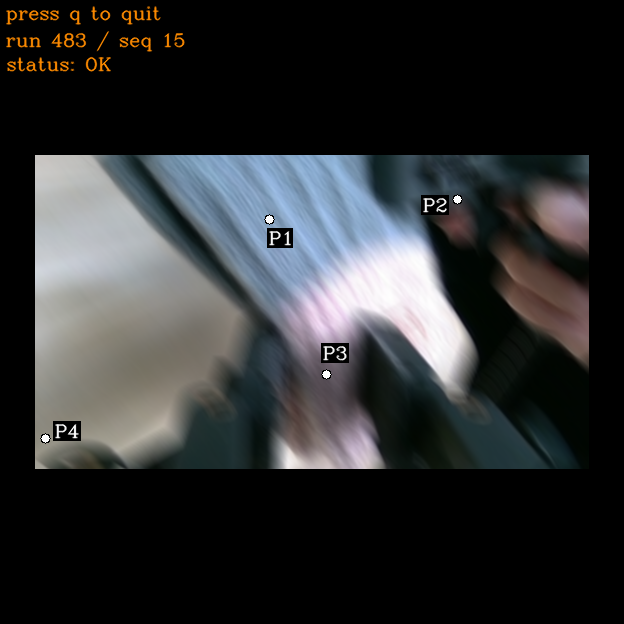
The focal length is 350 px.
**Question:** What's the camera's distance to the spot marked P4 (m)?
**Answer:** ~0.127 metres

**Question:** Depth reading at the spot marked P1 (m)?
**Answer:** ~0.084 metres

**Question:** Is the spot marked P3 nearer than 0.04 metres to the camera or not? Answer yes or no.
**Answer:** no

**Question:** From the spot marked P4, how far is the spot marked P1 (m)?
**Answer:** ~0.124 metres

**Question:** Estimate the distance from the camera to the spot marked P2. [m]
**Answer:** ~0.136 metres

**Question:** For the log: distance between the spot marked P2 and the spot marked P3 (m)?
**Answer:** ~0.087 metres

